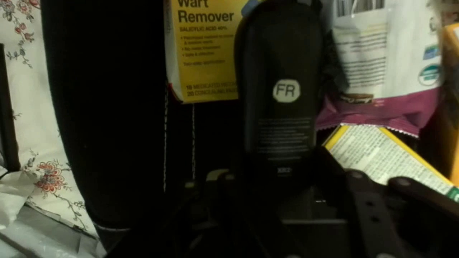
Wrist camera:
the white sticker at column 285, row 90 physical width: 1.4 centimeters
